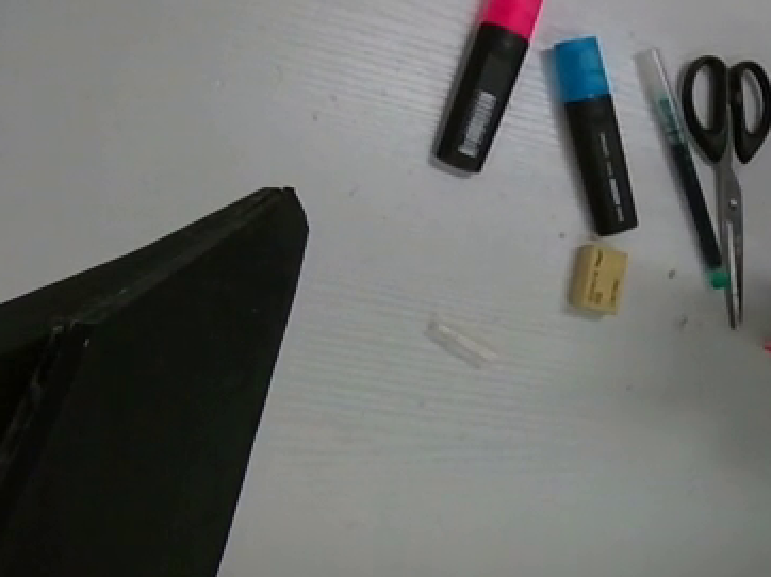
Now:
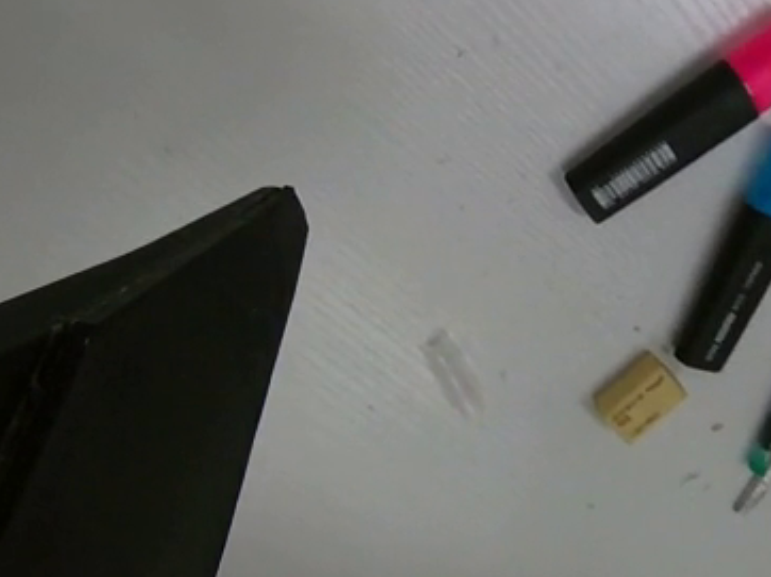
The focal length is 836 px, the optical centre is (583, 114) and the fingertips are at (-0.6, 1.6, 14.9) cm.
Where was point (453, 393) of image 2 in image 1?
[469, 353]
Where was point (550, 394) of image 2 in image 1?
[537, 315]
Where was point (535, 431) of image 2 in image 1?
[547, 350]
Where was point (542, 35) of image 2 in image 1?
[359, 77]
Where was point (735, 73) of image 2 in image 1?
[497, 25]
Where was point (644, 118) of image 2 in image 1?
[460, 87]
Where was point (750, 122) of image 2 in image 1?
[527, 49]
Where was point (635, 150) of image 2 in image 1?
[467, 107]
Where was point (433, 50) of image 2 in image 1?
[297, 126]
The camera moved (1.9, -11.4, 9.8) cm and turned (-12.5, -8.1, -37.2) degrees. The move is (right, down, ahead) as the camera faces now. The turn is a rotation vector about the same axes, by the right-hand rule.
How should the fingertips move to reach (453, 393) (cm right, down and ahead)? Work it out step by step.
In image 1: (469, 353)
Lens distortion: small
Corrected for the turn = (469, 353) rotated by (12.5, 8.1, 37.2) degrees = (522, 99)
Shift in y = 99 - 393 = -294 px
Pixels from centre = 99 - 114 = -15 px
Depth = (focal length * move down - pixels from centre * move ahead) / shift = (836 * (-11.4) - (-15) * 9.8) / (-294) = (-9530.4 - (-147)) / (-294) = -9383.4 / (-294) = 31.9 cm
Right of the camera = (x - centre x) * depth / focal length = (453 - 583) * 31.9 / 836 = -5.0 cm
Down from the camera = (y - centre y) * depth / focal length = (393 - 114) * 31.9 / 836 = 10.6 cm
Offset = (right, down, depth) - fingertips = (-5.0, 10.6, 31.9) - (-0.6, 1.6, 14.9) = (-4.4, 9.0, 17.0) cm
Would the fingertips close on that exact spot? no
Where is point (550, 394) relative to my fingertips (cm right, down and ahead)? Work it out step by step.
In image 1: (537, 315)
Lens distortion: small
Corrected for the turn = (537, 315) rotated by (12.5, 8.1, 37.2) degrees = (595, 111)
Shift in y = 111 - 394 = -283 px
Pixels from centre = 111 - 114 = -3 px
Depth = (focal length * move down - pixels from centre * move ahead) / shift = (836 * (-11.4) - (-3) * 9.8) / (-283) = (-9530.4 - (-29.4)) / (-283) = -9501 / (-283) = 33.6 cm
Right of the camera = (x - centre x) * depth / focal length = (550 - 583) * 33.6 / 836 = -1.3 cm
Down from the camera = (y - centre y) * depth / focal length = (394 - 114) * 33.6 / 836 = 11.3 cm
Offset = (right, down, depth) - fingertips = (-1.3, 11.3, 33.6) - (-0.6, 1.6, 14.9) = (-0.7, 9.7, 18.7) cm
Would the fingertips close on that exact spot? no
